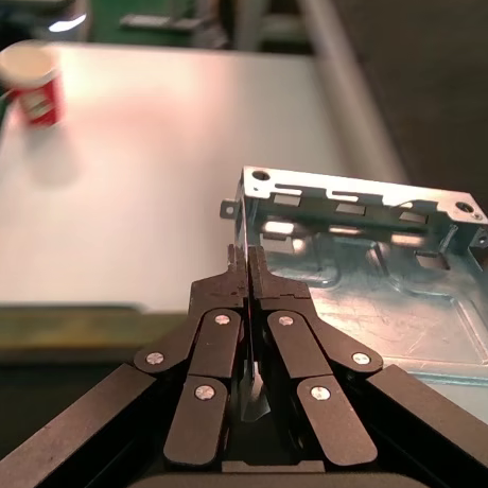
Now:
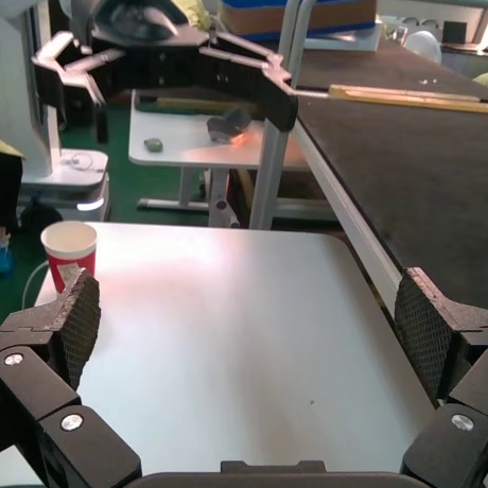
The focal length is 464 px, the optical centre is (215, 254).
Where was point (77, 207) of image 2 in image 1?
[51, 26]
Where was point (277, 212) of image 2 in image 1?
[269, 33]
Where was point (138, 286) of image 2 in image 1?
[108, 116]
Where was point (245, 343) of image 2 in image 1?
[216, 175]
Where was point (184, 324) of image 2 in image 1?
[154, 156]
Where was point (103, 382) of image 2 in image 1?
[73, 213]
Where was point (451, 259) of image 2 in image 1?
[428, 88]
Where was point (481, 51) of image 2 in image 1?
out of view
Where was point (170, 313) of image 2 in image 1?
[141, 145]
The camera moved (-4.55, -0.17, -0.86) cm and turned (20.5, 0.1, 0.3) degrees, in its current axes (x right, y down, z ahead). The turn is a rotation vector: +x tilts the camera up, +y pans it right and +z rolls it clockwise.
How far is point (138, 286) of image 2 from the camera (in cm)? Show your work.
Same point in image 1: (108, 116)
Lens distortion: small
With the camera's turn undone = (108, 116) rotated by (-20.5, -0.1, -0.3) degrees = (111, 286)
Disparity in x = 111 - 138 = -27 px
Pixels from centre = 111 - 215 = -104 px
Depth = (focal length * move right - pixels from centre * move ahead) / disparity = (464 * (-4.55) - (-104) * (-0.86)) / (-27) = (-2111.2 - 89.44) / (-27) = -2200.64 / (-27) = 81.5 cm
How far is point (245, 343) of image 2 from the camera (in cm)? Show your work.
Same point in image 1: (216, 175)
Lens distortion: small
With the camera's turn undone = (216, 175) rotated by (-20.5, -0.1, -0.3) degrees = (215, 343)
Disparity in x = 215 - 245 = -30 px
Pixels from centre = 215 - 215 = 0 px
Depth = (focal length * move right - pixels from centre * move ahead) / disparity = (464 * (-4.55) - 0 * (-0.86)) / (-30) = (-2111.2 - 0) / (-30) = -2111.2 / (-30) = 70.4 cm
